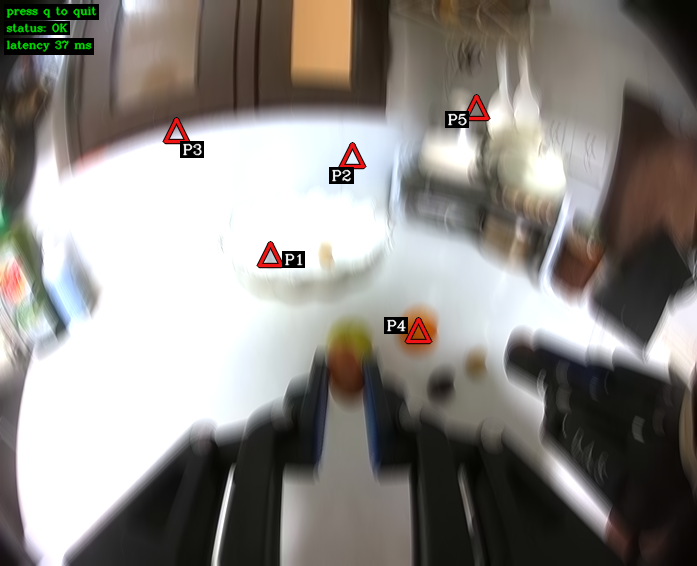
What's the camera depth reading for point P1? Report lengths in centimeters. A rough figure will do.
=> The scene depth at point P1 is 44 centimeters.
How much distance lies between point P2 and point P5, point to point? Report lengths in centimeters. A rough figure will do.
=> Taking depth into account, point P2 and point P5 are 33 centimeters apart.
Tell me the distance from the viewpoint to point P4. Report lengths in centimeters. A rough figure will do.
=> In this image, the depth of point P4 is roughly 29 centimeters.
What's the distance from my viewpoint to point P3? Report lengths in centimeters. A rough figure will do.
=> The camera's distance to point P3 comes out to 35 centimeters.
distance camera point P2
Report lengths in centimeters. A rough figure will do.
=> In camera coordinates, point P2 has a depth of 56 centimeters.
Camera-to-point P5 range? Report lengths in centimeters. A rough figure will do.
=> In camera coordinates, point P5 has a depth of 46 centimeters.
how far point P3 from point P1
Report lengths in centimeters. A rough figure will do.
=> Going straight from point P3 to point P1 covers 31 centimeters.
